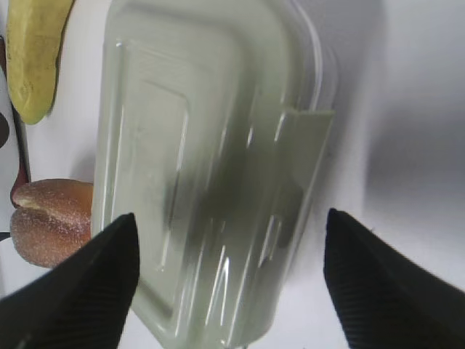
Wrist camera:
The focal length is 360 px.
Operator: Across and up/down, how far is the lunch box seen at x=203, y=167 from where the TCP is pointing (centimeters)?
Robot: Shift 0.9cm to the left and 2.5cm up.
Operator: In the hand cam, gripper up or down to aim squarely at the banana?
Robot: Shift up.
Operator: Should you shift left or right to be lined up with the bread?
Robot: I'd say left.
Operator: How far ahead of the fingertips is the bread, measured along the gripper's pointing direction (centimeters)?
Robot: The bread: 10.6cm.
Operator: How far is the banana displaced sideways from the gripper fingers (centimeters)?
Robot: 15.6cm to the left, roughly.
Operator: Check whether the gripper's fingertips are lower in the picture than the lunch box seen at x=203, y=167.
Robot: Yes.
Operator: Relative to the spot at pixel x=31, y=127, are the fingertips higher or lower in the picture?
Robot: In the picture, the fingertips appear lower than the spot at pixel x=31, y=127.
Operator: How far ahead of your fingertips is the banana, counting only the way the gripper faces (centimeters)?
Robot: Close to 20.4cm.
